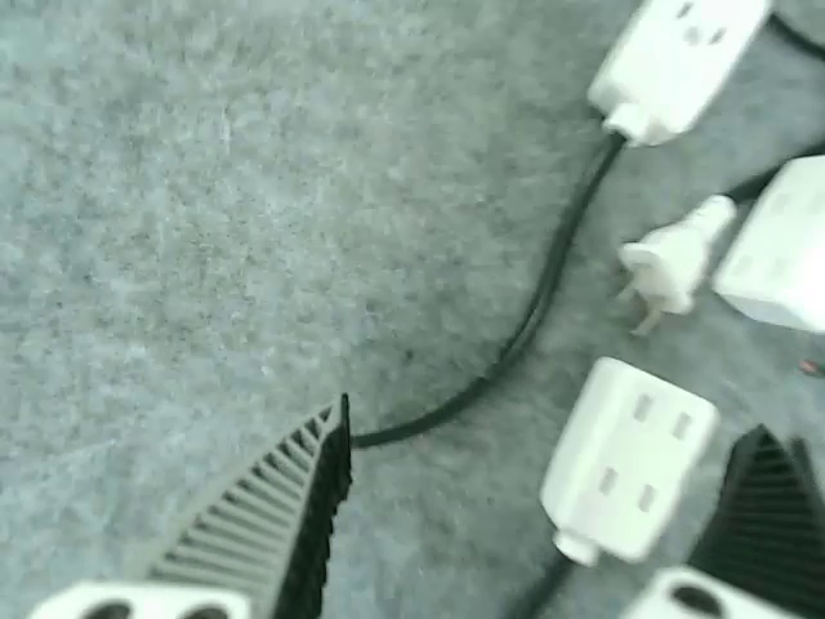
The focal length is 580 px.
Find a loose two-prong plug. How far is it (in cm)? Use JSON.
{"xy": [670, 265], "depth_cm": 16.7}
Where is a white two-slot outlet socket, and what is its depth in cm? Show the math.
Pixel: (628, 458)
Edges: (577, 562), (662, 380)
Apparent size = √((662 - 577)² + (562 - 380)²) = 201 px
True size ≈ 5.6 cm
Distance from the camera = focal length · true size / apparent size = 580 · 5.6 / 201 = 16.2 cm
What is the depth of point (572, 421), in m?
0.173
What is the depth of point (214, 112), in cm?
16.3
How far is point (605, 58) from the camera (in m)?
0.181
